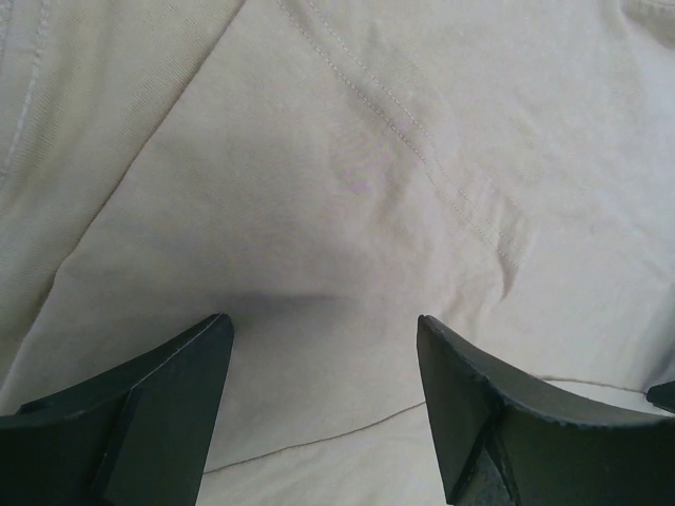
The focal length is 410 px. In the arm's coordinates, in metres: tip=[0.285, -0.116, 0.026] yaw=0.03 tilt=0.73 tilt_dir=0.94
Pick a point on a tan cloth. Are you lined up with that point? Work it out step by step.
Tan cloth: at (324, 171)
Going straight down, the gripper lands at: (299, 304)
Error right in the picture ≈ 0.012 m
Error up in the picture ≈ 0.052 m
Picture right, in the arm's axes = (cos(yaw), sin(yaw)) = (cos(0.03), sin(0.03)) = (1.000, 0.030)
Picture up, in the arm's axes = (-sin(yaw), cos(yaw)) = (-0.030, 1.000)
Move = error right × picture right + error up × picture up = 0.012 × (1.000, 0.030) + 0.052 × (-0.030, 1.000) = (0.010, 0.052) m
New position = tip + move = (0.285, -0.116) + (0.010, 0.052) = (0.295, -0.064) m
Distance to move = √(0.010² + 0.052²) = 0.053 m
Lined up (within 0.02 m)? 0.053 ≥ 0.02, so no
